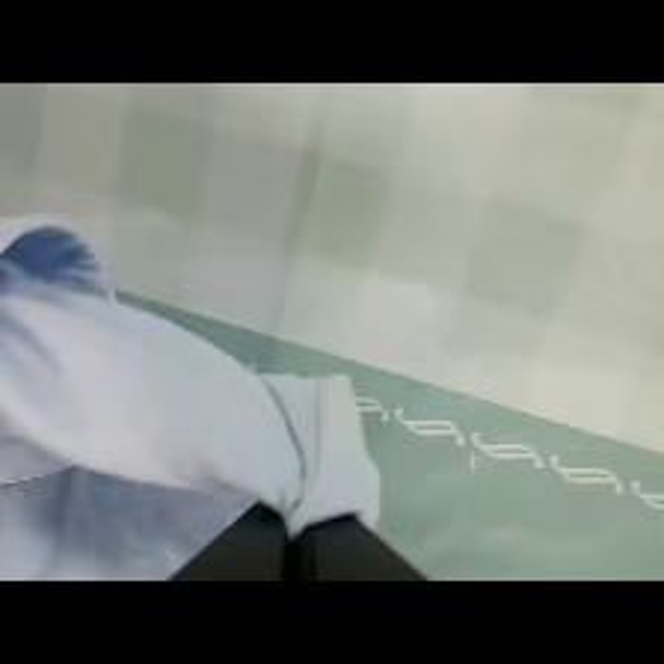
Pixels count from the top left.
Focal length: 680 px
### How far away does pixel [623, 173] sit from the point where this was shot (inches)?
The camera is 10.2in from pixel [623, 173].

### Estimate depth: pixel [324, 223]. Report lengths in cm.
Close to 29.3cm.

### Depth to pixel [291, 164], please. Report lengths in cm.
It's about 28.8cm away.

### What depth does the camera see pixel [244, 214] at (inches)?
Roughly 11.8in.

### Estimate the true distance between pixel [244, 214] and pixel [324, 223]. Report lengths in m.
It comes to 0.036m.

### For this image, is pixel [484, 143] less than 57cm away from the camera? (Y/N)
Y.

